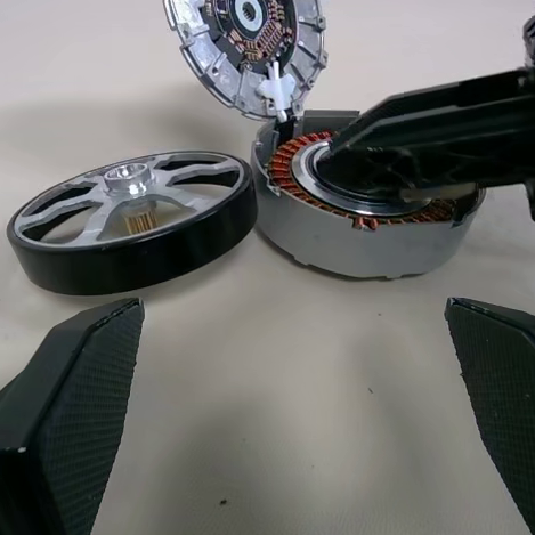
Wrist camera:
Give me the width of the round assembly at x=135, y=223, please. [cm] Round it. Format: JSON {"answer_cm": 7}
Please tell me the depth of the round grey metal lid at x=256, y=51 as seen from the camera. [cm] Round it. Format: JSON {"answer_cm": 19}
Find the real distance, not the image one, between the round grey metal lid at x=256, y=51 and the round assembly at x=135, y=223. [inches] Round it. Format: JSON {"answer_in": 4}
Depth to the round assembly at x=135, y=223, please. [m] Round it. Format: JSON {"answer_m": 0.15}
